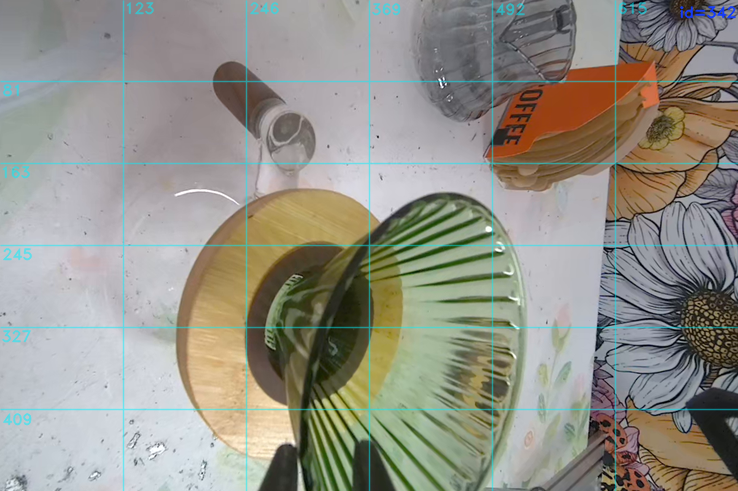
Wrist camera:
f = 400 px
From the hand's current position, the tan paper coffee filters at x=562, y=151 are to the right.
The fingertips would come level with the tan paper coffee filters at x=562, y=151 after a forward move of 32.6 centimetres.
